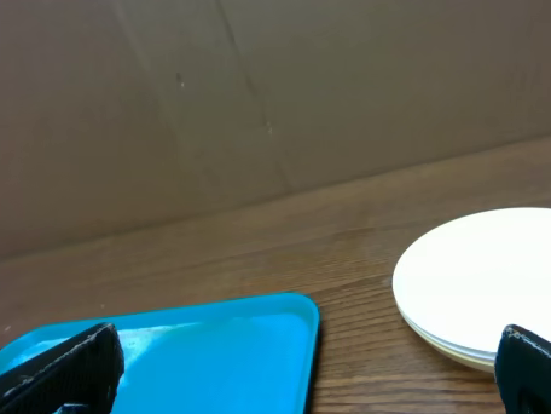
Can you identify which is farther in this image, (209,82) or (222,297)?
(209,82)

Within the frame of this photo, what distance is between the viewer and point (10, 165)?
30.07 inches

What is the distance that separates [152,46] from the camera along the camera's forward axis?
57.6 centimetres

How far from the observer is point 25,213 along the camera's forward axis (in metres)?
0.828

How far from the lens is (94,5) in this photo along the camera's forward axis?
563 millimetres

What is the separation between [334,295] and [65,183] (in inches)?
23.15

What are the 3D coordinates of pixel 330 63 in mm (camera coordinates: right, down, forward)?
(77, -198, 535)

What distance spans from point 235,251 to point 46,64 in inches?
16.39

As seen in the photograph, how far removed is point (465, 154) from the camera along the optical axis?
56.0 centimetres

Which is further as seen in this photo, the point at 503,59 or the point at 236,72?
the point at 236,72

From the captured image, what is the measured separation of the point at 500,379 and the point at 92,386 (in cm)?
9.3

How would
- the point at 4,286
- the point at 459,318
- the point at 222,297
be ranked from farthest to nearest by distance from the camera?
the point at 4,286, the point at 222,297, the point at 459,318

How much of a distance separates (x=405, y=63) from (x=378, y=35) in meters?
0.052

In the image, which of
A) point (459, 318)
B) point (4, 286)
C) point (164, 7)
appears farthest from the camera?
point (4, 286)

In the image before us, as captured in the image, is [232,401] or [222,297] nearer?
[232,401]

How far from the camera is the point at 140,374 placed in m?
0.394

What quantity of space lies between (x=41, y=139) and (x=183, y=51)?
0.327 m

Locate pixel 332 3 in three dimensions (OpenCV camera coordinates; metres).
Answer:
(0.075, -0.262, 0.495)

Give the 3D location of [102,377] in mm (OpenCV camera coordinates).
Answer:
(-38, 38, 91)

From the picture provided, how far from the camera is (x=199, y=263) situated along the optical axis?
563 millimetres

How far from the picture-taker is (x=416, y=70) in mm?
516

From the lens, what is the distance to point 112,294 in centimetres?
57.0

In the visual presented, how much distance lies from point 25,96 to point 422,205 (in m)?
0.647
